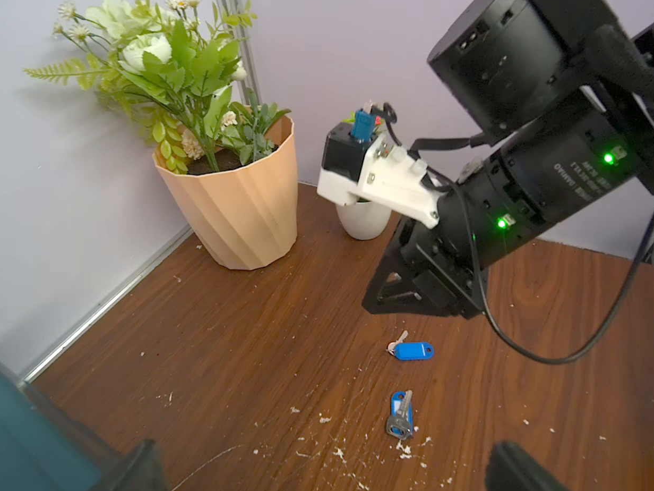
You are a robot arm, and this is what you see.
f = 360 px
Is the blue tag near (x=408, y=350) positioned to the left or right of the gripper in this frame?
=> right
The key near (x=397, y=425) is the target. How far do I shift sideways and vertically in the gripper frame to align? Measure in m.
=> right: 0.082; down: 0.248
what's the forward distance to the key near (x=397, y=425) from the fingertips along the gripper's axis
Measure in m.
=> 0.199
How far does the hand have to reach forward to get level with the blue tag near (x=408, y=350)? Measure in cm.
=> 27.7
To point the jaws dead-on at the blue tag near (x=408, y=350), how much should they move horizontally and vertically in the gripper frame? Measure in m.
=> right: 0.107; down: 0.222
